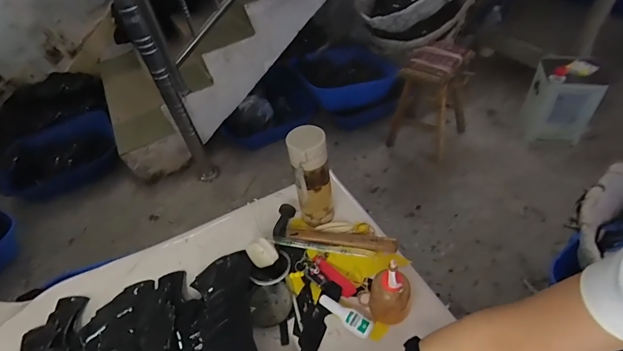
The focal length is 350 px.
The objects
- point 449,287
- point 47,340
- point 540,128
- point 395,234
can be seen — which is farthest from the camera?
point 540,128

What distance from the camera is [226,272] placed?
647 mm

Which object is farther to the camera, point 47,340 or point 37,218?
point 37,218

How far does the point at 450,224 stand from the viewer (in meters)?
1.432

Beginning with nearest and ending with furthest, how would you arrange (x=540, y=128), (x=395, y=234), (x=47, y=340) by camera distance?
(x=47, y=340) < (x=395, y=234) < (x=540, y=128)

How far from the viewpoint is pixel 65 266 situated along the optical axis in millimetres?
1496

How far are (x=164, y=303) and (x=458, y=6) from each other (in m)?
1.792

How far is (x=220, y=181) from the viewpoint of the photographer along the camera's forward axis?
1.762 m

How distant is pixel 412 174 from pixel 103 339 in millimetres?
1355

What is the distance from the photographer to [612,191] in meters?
1.034

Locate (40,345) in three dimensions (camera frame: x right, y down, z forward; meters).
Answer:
(-0.450, 0.283, 0.587)

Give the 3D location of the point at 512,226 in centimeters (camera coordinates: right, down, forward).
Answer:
(79.5, 20.2, 139.5)

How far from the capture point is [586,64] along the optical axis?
1.474 m

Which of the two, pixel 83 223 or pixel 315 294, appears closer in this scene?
pixel 315 294

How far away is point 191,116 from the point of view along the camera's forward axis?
1.652m

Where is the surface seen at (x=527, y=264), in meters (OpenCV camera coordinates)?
(0.790, 0.325, 1.290)

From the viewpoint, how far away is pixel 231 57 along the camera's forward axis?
1.661 meters

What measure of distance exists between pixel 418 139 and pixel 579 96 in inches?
25.18

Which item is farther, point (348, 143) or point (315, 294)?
point (348, 143)

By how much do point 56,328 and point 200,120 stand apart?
1193mm

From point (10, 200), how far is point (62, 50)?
1.069m

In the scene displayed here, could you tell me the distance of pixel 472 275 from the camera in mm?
1295

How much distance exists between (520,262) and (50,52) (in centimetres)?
273.5
